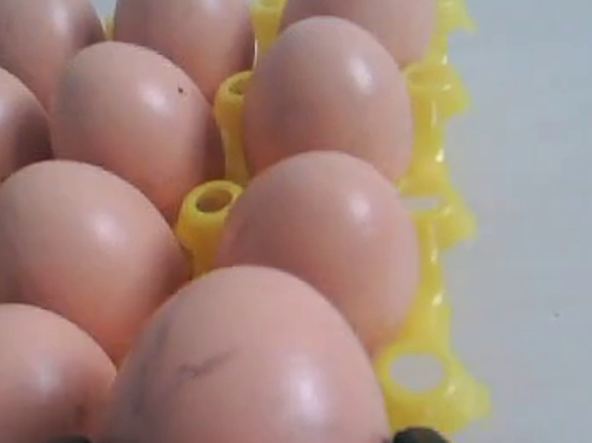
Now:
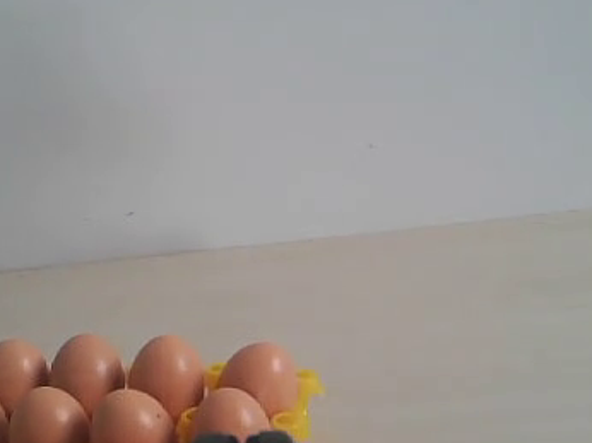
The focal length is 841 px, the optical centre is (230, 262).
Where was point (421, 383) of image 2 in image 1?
out of view
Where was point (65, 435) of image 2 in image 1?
[4, 142]
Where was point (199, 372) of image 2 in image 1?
[242, 8]
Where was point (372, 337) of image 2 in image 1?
out of view
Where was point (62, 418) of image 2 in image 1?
out of view
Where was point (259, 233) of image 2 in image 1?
out of view
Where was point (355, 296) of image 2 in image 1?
out of view
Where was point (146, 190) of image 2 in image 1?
out of view
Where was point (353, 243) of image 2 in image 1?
out of view
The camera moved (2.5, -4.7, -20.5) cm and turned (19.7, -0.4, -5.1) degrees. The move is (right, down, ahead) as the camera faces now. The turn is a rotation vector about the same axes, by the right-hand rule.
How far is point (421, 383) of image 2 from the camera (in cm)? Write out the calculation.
Same point in image 1: out of view, so can't triangulate
Depth by eye ≈ 52.3 cm
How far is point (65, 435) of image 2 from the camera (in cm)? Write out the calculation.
Same point in image 1: (4, 142)
Lens distortion: small
With the camera's turn undone = (4, 142) rotated by (-19.7, 0.4, 5.1) degrees = (7, 414)
Parallax in x = 7 − 65 = -58 px
Pixels from centre = 7 − 230 = -223 px
Depth = (focal length × move right − pixels from centre × move ahead) / parallax = (841 × 2.5 − (-223) × (-20.5)) / (-58) = (2102.5 − 4571.5) / (-58) = -2469 / (-58) = 42.6 cm
